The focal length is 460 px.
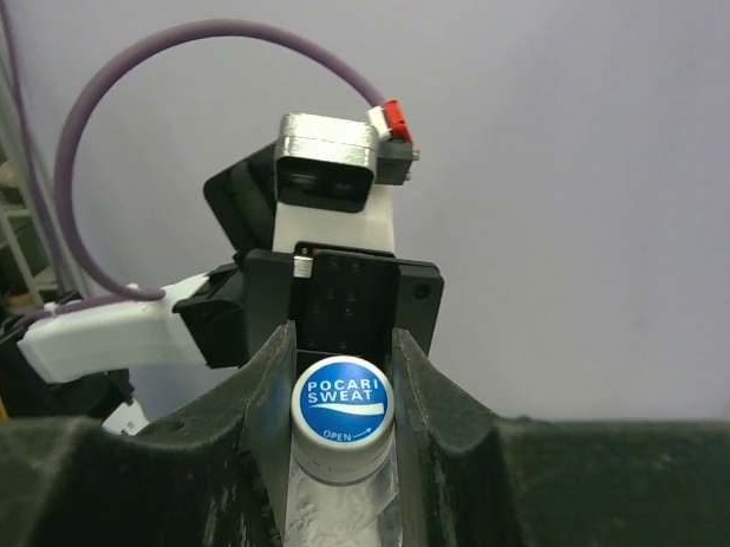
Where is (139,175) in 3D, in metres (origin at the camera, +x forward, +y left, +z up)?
(0.630, 0.306, 0.133)

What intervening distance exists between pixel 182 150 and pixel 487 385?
0.59 meters

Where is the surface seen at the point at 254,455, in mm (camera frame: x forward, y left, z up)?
(72, 17, -29)

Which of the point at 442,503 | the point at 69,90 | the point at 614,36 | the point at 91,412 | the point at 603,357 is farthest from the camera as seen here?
the point at 603,357

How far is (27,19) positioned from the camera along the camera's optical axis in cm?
55.3

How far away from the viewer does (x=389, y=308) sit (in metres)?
0.22

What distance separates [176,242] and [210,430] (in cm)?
65.2

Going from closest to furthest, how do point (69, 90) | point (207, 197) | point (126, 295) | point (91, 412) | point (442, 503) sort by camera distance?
1. point (442, 503)
2. point (207, 197)
3. point (126, 295)
4. point (91, 412)
5. point (69, 90)

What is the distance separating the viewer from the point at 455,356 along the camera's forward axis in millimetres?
750

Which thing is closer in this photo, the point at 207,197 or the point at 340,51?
the point at 207,197

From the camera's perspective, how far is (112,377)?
47.4 centimetres

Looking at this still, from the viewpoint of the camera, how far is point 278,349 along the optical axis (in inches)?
4.86

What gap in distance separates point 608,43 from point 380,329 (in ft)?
1.70

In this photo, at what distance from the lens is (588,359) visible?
2.447 ft

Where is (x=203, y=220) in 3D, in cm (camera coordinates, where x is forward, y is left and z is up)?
(65.2, 22.6, 7.5)

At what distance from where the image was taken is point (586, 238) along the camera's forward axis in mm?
651

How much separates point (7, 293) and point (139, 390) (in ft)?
7.14

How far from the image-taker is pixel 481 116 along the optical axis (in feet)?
1.91

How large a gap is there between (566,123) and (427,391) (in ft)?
1.92

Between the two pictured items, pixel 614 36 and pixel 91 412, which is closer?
pixel 91 412

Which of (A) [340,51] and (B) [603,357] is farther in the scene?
(B) [603,357]

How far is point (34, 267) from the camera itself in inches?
88.44

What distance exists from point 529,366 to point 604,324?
0.436 ft
